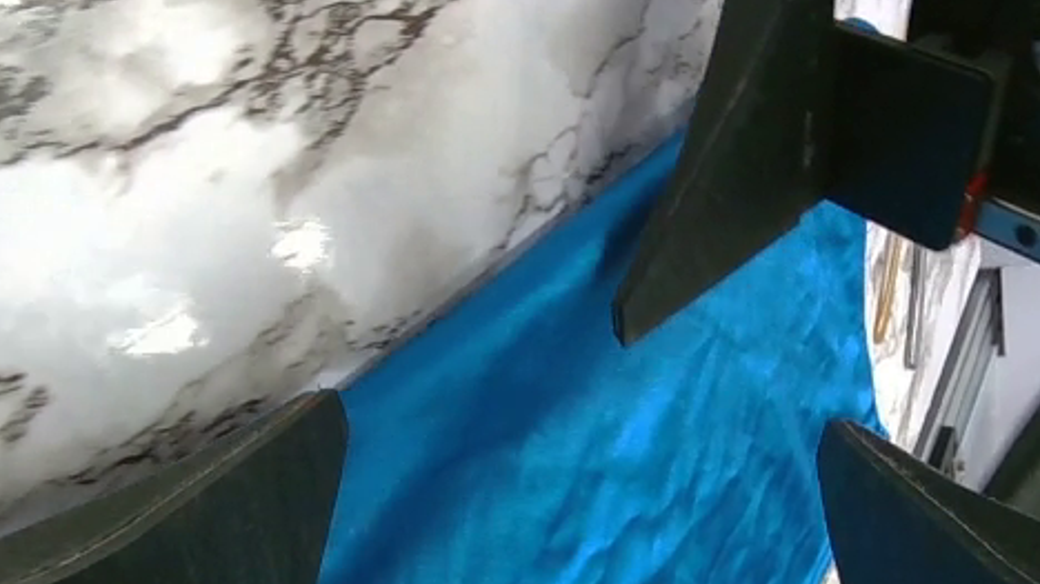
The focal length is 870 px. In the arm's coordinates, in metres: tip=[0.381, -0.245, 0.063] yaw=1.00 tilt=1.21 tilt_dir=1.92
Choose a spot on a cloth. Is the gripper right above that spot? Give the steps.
Cloth: pixel (576, 558)
Where the gripper would land: (389, 421)
Offset right in the picture ~ 0.068 m
Offset up in the picture ~ -0.045 m
Picture right, in the arm's axes = (cos(yaw), sin(yaw)) = (cos(1.00), sin(1.00)) = (0.540, 0.841)
Picture up, in the arm's axes = (-sin(yaw), cos(yaw)) = (-0.841, 0.540)
Move = offset right * picture right + offset up * picture up = 0.068 * (0.540, 0.841) + (-0.045) * (-0.841, 0.540) = (0.075, 0.033) m
Target = tip + move = (0.381, -0.245) + (0.075, 0.033) = (0.456, -0.212) m
Distance to move = sqrt(0.075**2 + 0.033**2) = 0.082 m
Lined up (within 0.02 m)? 0.082 >= 0.02, so no
